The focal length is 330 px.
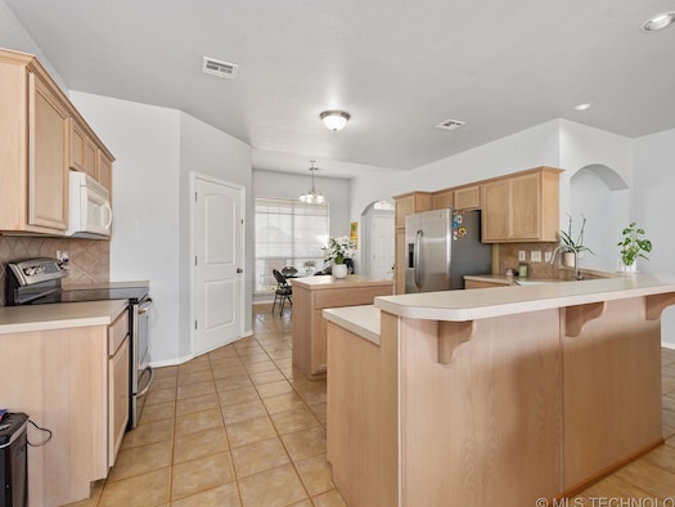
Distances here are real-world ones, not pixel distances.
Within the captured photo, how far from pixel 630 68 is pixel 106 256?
4.93 meters

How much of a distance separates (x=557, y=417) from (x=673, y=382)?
2.48 m

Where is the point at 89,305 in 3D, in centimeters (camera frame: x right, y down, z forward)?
(-147, 31, 211)

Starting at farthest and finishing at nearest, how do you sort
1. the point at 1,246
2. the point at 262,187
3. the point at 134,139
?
the point at 262,187 → the point at 134,139 → the point at 1,246

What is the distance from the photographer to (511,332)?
1400 millimetres

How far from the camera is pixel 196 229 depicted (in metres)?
3.91

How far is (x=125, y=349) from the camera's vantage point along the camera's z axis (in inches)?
85.6

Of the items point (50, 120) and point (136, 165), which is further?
point (136, 165)

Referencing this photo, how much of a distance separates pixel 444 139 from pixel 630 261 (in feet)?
8.96

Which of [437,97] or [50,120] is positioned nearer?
[50,120]

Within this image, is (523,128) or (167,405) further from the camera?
(523,128)

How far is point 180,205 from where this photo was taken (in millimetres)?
3698

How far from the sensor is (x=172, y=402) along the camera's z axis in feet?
9.26

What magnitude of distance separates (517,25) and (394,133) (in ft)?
6.99

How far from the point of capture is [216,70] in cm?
274

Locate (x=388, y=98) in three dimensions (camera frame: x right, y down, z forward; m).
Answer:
(0.51, -1.50, 3.15)

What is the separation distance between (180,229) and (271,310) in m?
3.30

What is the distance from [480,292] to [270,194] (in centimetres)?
651

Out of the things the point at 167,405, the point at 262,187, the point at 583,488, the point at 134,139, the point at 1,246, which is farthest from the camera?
the point at 262,187

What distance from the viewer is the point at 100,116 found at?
341cm

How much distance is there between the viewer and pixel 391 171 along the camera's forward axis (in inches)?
262

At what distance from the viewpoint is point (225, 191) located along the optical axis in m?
4.36

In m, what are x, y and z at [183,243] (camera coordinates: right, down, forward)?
(-1.65, -0.11, 3.75)
